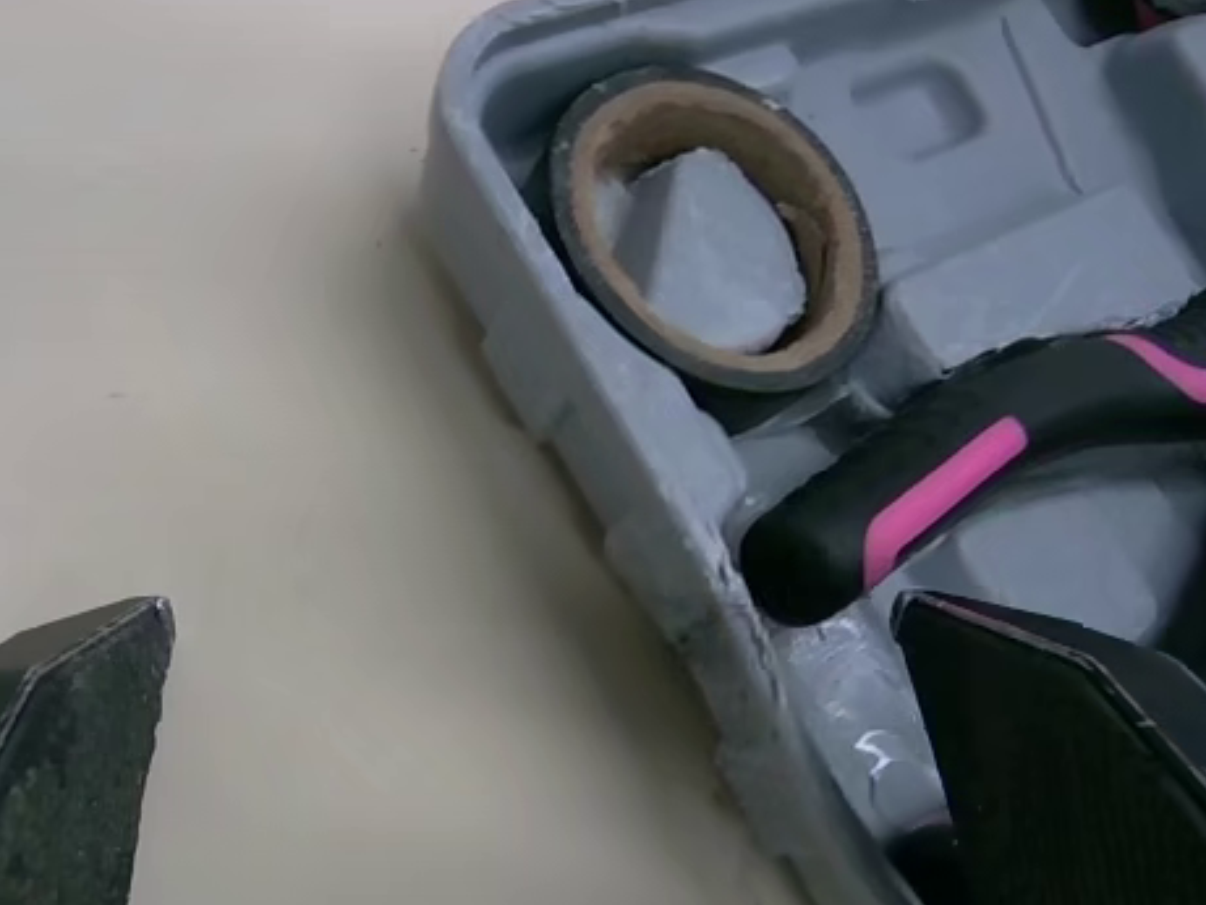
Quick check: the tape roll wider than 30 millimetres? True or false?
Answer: true
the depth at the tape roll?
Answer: 112 millimetres.
